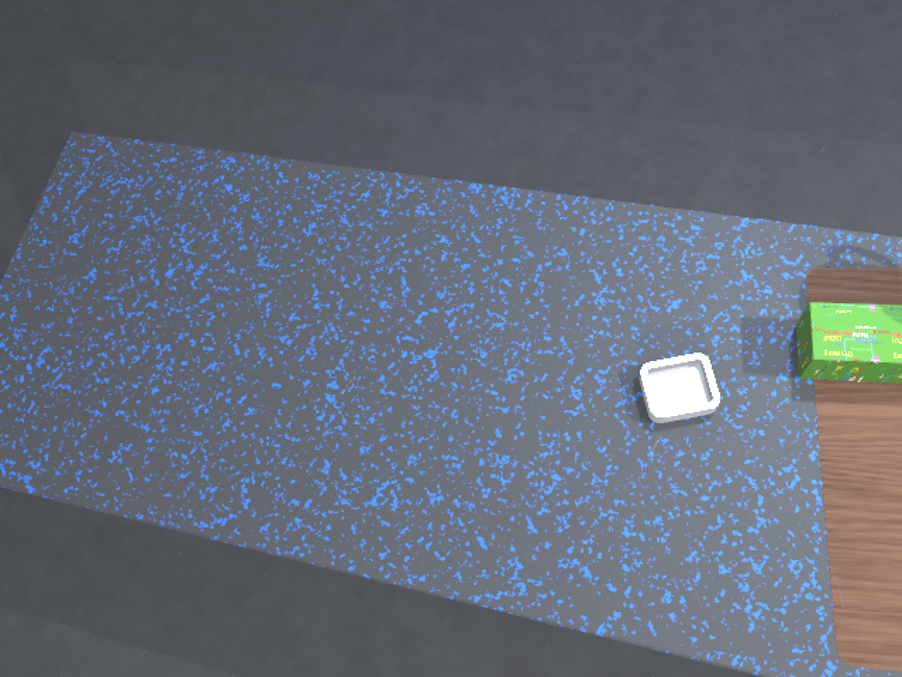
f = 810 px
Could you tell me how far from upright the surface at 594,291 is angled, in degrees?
90°
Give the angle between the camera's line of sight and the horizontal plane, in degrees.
66°
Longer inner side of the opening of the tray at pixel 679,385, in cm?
6.2 cm
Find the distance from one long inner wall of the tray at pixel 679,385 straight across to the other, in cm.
5.1 cm
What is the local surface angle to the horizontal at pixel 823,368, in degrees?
90°
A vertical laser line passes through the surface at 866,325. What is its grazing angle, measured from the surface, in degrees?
90°
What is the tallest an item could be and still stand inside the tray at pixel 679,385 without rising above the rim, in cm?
1.5 cm
